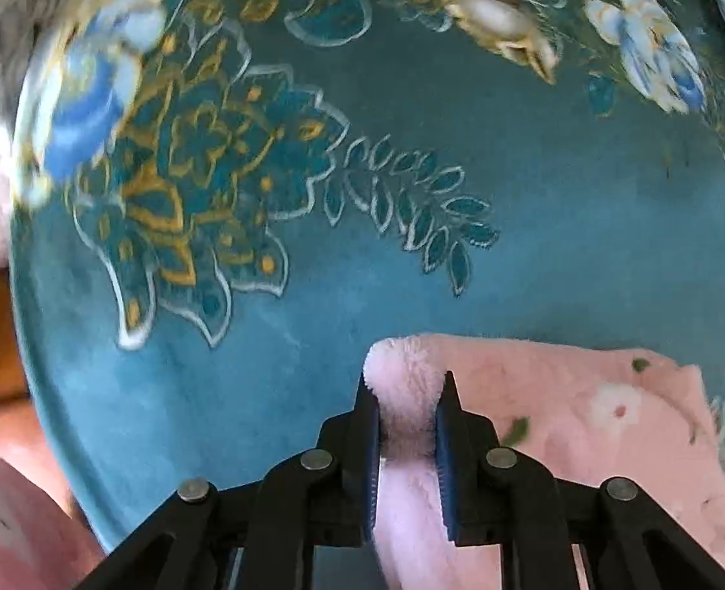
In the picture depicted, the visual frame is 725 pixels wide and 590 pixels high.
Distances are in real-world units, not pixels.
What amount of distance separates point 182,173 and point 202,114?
37 millimetres

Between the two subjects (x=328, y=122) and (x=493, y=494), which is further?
(x=328, y=122)

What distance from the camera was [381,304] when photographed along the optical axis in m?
0.207

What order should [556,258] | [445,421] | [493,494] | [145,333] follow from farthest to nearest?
[556,258] > [145,333] > [445,421] > [493,494]

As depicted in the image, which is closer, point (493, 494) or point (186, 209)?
point (493, 494)

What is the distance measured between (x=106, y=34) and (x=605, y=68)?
15.77 inches

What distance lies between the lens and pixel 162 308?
0.600 feet

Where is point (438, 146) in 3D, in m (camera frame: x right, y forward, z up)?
(0.044, 0.223, 0.088)

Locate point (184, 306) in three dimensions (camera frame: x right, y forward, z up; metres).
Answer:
(-0.089, 0.186, -0.006)

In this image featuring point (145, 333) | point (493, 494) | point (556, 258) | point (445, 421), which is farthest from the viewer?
point (556, 258)

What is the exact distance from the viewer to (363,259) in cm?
20.7

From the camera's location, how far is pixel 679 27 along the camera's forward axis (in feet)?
1.015

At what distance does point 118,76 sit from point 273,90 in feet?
0.336

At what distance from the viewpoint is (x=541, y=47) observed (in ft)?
0.829

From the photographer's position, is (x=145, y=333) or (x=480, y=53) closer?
(x=145, y=333)

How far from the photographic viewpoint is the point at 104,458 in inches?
6.83

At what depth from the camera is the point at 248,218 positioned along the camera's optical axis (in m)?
0.196

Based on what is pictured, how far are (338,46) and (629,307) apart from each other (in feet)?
0.890

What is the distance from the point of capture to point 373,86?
0.714 feet

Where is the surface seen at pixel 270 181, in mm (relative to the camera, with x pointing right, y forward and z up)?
(-49, 200, 59)

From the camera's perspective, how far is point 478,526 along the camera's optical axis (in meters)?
0.064

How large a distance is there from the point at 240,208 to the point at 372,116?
93mm

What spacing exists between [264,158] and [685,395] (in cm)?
30.9
